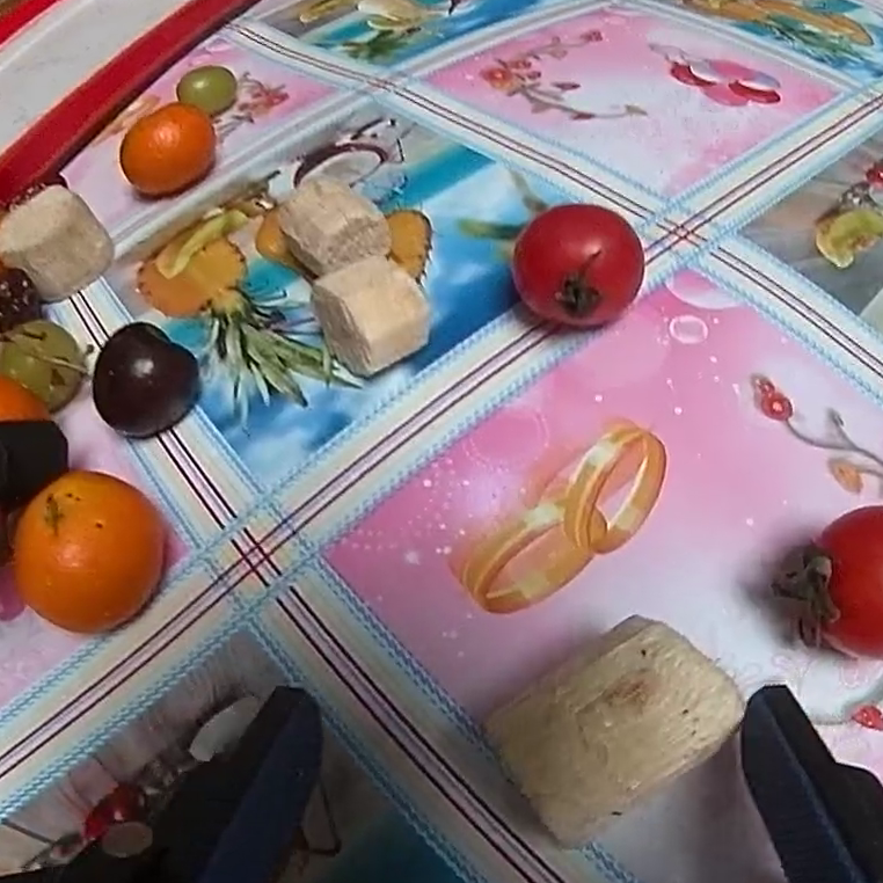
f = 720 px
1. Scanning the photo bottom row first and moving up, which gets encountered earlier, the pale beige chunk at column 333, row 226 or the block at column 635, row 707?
the block
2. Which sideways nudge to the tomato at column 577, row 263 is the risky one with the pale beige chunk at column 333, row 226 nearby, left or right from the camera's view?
left
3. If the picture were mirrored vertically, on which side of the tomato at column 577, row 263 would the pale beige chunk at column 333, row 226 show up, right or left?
left
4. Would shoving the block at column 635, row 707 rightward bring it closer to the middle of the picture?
no
